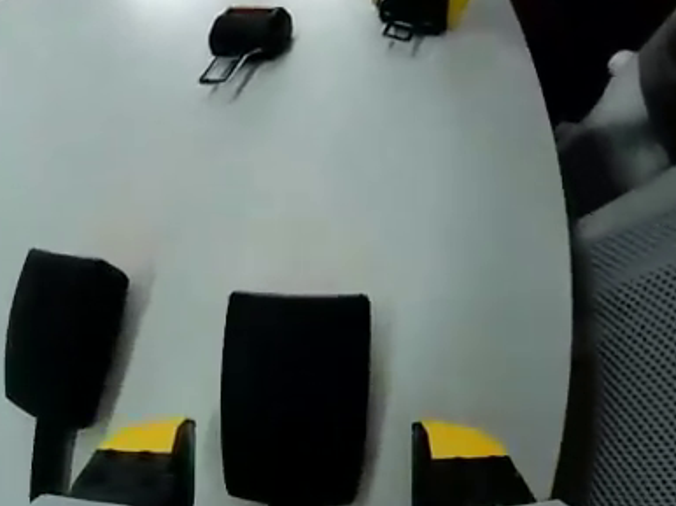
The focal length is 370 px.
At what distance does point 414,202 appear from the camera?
176 millimetres

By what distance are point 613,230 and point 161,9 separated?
0.393 meters

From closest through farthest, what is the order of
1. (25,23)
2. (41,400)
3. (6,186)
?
(41,400), (6,186), (25,23)

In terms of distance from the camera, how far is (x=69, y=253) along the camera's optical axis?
15.9cm

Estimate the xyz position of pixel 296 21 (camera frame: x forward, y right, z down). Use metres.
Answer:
(0.245, -0.028, -0.178)

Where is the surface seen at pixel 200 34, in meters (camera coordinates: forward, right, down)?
(0.240, -0.104, -0.173)

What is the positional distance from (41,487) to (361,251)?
19.1 cm

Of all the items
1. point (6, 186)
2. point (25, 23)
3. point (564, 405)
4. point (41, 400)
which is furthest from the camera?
point (25, 23)

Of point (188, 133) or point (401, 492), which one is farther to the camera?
point (188, 133)

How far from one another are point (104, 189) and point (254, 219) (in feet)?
0.308

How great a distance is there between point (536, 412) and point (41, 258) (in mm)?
229

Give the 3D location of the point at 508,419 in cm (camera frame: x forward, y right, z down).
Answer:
(13.4, 7.3, 7.0)

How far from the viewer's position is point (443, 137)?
195 mm

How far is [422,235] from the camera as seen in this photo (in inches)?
6.64

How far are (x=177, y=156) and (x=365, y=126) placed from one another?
0.344 ft

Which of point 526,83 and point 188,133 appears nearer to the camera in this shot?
point 188,133

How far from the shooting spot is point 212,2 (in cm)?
26.5

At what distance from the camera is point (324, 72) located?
0.216m

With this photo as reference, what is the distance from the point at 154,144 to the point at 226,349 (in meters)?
0.139

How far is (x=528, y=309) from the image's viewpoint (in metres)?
0.155

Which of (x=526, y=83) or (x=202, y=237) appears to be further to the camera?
(x=526, y=83)

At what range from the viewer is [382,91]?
0.210 meters

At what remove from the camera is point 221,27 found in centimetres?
20.9
